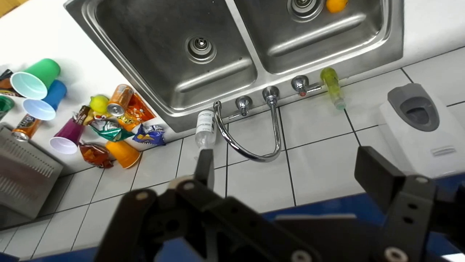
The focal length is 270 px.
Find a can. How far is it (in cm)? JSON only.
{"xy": [118, 103], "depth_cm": 85.9}
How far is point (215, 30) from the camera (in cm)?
86.2
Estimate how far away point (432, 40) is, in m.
0.767
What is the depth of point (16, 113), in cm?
96.9
